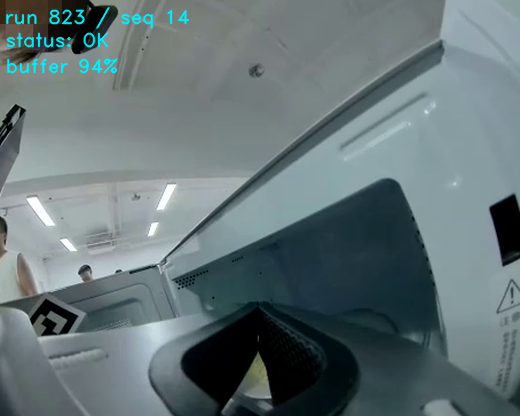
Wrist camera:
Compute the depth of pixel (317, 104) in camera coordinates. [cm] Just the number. 357
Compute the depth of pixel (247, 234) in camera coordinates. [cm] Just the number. 10
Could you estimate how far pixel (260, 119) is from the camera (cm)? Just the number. 332
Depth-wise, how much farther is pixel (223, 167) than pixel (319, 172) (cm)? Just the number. 230
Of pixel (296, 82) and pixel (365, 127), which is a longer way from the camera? pixel (296, 82)
